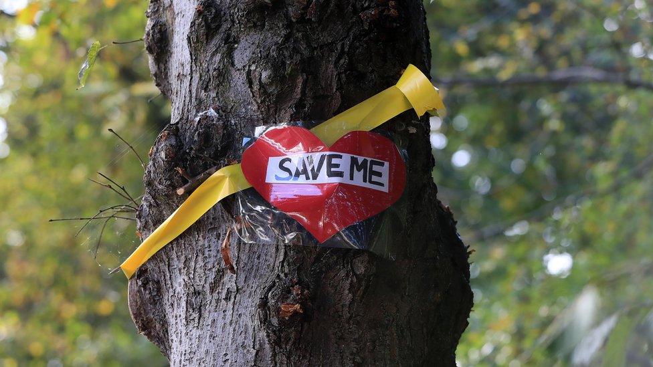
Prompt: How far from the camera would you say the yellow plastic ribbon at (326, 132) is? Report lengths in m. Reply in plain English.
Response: About 1.67 meters from the camera.

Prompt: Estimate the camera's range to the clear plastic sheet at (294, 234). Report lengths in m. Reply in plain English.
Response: Maybe 1.65 meters.

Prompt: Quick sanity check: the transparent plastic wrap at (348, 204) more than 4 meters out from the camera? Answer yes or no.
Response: No.

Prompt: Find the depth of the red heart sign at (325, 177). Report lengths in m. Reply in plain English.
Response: 1.65 meters, roughly.

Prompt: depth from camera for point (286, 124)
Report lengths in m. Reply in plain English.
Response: 1.68 meters or so.

